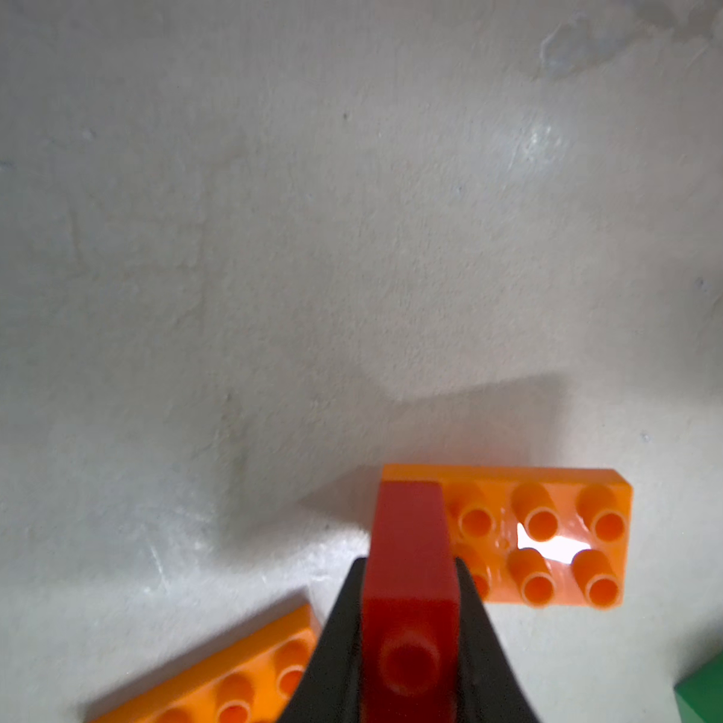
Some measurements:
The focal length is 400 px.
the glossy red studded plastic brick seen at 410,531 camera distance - 8.1 centimetres
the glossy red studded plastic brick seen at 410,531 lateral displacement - Left 0.1 centimetres
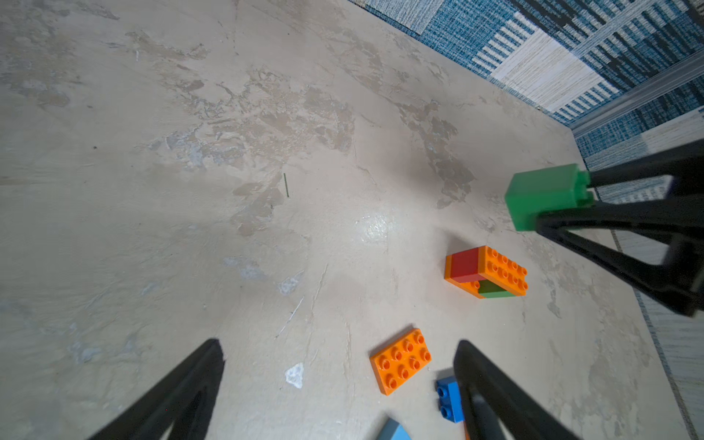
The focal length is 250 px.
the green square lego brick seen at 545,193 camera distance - 17.4 centimetres
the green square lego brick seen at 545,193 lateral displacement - Right 14.5 centimetres
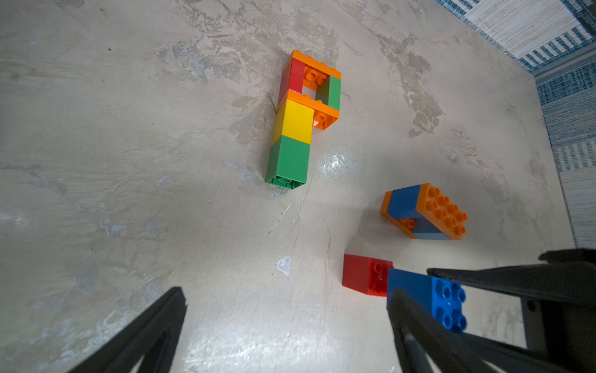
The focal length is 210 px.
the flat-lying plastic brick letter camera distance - 21.0 centimetres
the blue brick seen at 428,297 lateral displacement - Right 10.2 centimetres
